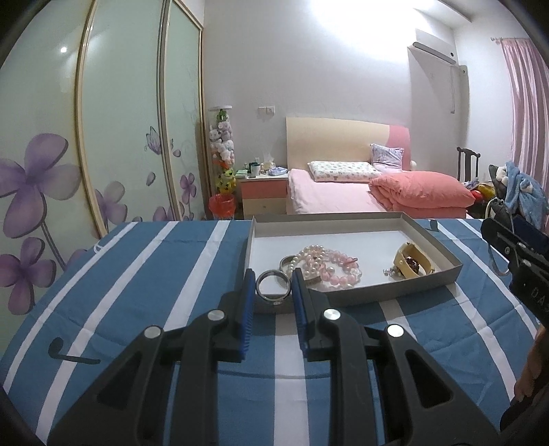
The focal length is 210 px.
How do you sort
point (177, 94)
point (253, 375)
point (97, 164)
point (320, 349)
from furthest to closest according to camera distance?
point (177, 94)
point (97, 164)
point (253, 375)
point (320, 349)

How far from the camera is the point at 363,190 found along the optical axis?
62.18 inches

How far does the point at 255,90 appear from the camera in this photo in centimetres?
186.6

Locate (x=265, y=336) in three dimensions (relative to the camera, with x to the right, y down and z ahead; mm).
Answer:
(-9, 119, 201)

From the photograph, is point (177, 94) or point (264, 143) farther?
point (264, 143)

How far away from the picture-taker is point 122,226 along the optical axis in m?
0.457

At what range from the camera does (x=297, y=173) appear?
78.96 inches

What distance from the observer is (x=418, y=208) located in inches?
41.54

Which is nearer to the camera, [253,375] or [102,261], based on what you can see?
[253,375]

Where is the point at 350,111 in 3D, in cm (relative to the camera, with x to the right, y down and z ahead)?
(82.4, -121.2, 193.5)

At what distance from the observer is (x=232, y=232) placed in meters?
0.416

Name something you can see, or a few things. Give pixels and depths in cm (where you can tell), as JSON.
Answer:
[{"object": "wide silver ring-shaped bangle", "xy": [273, 287]}, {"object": "small silver band", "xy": [286, 262]}, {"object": "shallow grey cardboard tray", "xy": [425, 237], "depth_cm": 32.3}, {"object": "blue-and-white striped cloth", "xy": [144, 274], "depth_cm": 28.8}]

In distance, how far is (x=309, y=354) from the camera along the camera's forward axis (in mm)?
66

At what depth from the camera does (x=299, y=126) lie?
198.3 cm

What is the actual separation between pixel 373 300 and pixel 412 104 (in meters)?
2.707

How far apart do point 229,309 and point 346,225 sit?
1.175 ft

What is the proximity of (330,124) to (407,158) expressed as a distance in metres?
1.001

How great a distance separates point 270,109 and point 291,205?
1101 millimetres
